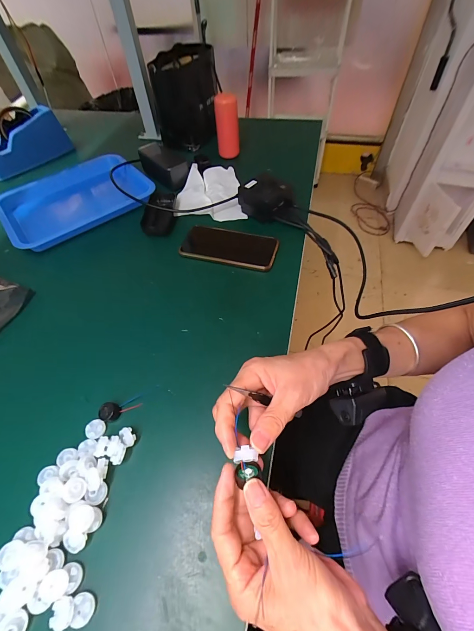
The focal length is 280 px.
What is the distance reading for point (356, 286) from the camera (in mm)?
1510

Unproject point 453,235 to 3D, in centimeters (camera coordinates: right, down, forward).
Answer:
(116.9, -43.1, 152.9)

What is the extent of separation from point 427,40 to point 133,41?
1.966m

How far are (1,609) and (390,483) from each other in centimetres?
38.1

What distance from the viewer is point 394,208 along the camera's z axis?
6.058 ft

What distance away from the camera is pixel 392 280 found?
1514 millimetres

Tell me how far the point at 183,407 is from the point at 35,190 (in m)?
0.614

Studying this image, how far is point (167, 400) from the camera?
0.350m

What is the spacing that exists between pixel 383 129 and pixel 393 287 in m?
1.355

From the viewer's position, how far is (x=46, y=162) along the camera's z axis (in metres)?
0.726

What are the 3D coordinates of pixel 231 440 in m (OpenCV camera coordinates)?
(-0.005, 0.103, 0.232)

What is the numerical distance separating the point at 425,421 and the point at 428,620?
133mm

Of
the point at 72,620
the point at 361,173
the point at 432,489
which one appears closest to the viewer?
the point at 432,489

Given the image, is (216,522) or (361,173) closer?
(216,522)

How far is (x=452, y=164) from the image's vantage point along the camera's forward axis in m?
1.295

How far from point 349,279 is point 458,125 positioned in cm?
75.9

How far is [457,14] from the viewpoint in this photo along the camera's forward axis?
4.012ft

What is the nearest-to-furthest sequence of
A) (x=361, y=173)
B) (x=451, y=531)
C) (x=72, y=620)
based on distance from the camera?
1. (x=451, y=531)
2. (x=72, y=620)
3. (x=361, y=173)

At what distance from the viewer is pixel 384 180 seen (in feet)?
6.733

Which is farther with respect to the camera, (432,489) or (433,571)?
(432,489)

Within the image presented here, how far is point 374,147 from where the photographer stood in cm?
216.2

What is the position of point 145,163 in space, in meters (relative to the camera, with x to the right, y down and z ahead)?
(-0.203, -0.340, 0.632)

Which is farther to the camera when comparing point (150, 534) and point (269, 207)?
point (269, 207)
